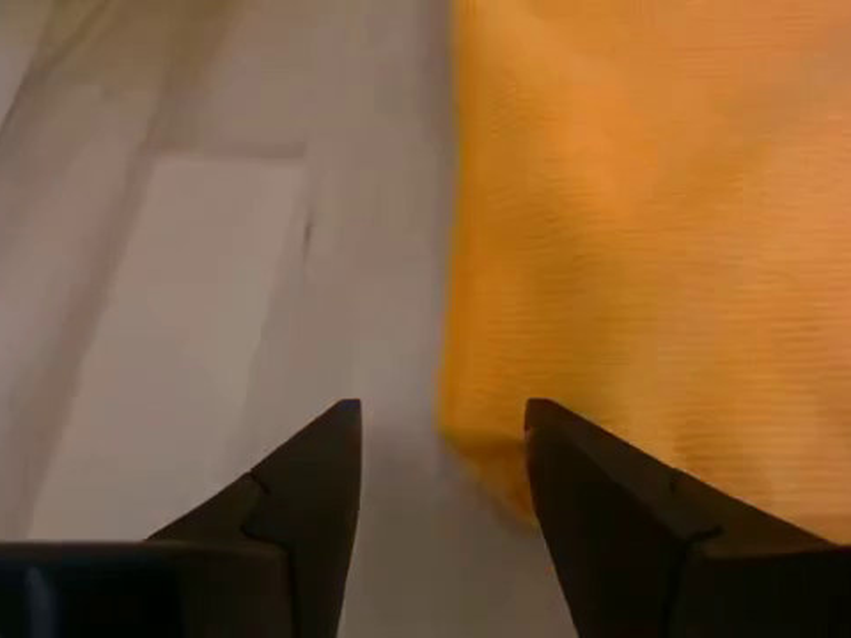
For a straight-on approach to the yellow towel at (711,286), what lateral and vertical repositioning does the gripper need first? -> You'd go 5.1 cm to the right and 2.3 cm up.
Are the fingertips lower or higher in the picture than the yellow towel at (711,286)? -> The fingertips are lower in the picture.
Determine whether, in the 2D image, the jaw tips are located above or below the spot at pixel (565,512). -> The jaw tips appear above the spot at pixel (565,512) in the 2D image.
